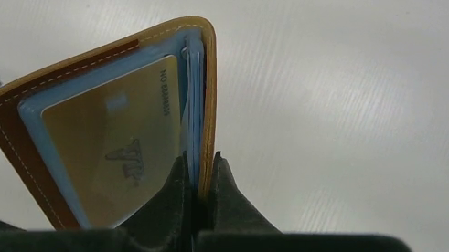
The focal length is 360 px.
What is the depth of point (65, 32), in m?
0.385
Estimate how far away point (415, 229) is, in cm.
36.0
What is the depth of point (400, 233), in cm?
36.2
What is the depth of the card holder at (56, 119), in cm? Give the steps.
Physical size ≈ 8.3 cm
Opposite edges: (18, 173), (214, 98)
Size in pixels = √((214 - 18)² + (173 - 98)²) = 210 px
Depth = focal length · physical size / size in pixels = 360 · 8.3 / 210 = 14.2 cm
